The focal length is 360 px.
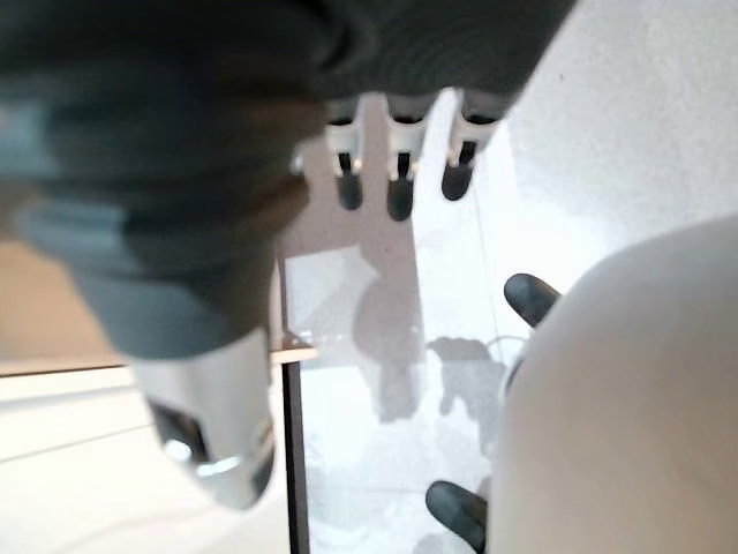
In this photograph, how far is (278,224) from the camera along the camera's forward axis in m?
0.069

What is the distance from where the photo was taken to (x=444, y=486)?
572 mm

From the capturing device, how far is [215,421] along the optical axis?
8.6 centimetres

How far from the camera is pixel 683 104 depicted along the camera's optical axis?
520 mm

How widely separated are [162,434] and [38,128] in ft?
0.226

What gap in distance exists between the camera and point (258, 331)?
0.263 ft

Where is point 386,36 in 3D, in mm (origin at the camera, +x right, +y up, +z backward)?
(6, 44, -63)

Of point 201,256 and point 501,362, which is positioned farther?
point 501,362

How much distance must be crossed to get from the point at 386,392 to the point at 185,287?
60.4 cm

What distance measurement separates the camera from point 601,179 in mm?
550

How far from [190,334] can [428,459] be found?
62.8 cm

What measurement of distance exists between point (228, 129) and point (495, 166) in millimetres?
621

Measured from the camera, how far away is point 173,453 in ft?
0.299

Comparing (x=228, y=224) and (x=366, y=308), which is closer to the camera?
(x=228, y=224)

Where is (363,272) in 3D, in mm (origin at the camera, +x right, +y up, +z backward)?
(22, 39, -649)

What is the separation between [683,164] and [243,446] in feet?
2.273

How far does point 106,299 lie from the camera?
0.064m

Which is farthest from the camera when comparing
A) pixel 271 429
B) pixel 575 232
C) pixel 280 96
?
pixel 575 232

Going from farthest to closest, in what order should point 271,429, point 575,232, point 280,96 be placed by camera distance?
point 575,232 > point 271,429 > point 280,96

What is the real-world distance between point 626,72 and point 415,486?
0.727m

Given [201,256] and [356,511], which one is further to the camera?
[356,511]

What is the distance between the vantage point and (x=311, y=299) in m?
0.673

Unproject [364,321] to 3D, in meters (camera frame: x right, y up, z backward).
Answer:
(0.024, -0.048, -0.648)
